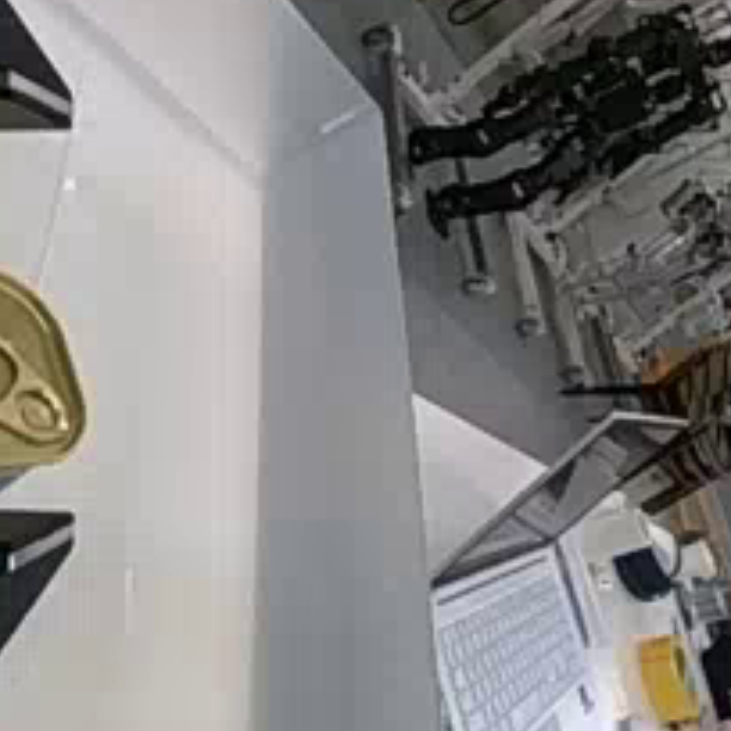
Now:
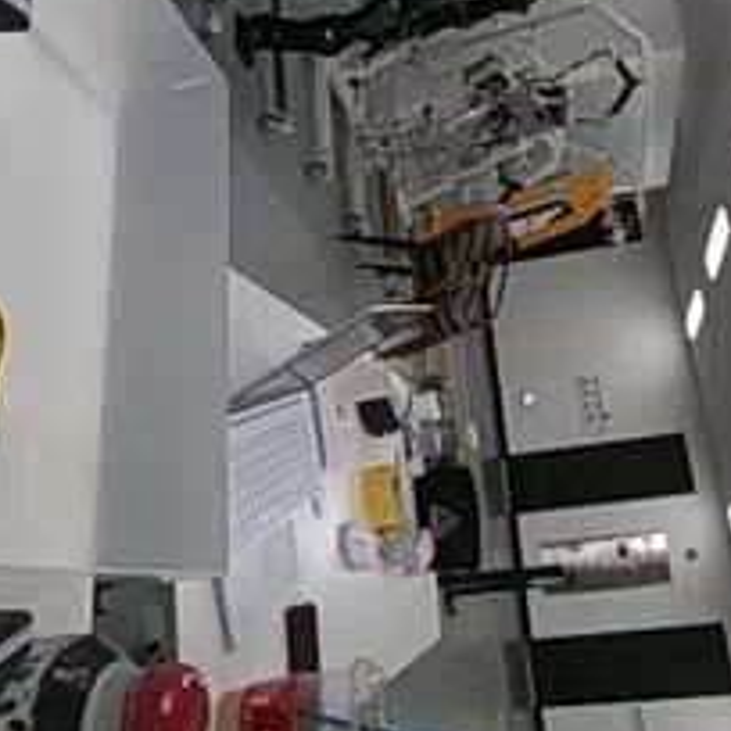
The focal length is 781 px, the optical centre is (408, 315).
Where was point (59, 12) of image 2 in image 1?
[171, 66]
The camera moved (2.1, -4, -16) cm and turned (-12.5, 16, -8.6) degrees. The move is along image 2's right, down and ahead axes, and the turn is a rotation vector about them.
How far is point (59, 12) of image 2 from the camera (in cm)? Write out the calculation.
Same point in image 1: (171, 66)
Lens distortion: small
Without the rotation = (171, 66) rotated by (12.5, -16, 8.6) degrees = (-75, -256)
Parallax in y = -256 - 12 = -268 px
Pixels from centre = -256 - 315 = -571 px
Depth = (focal length · move down - pixels from centre · move ahead) / parallax = (781 · (-4) - (-571) · (-16)) / (-268) = (-3124 - 9136) / (-268) = -12260 / (-268) = 45.7 cm
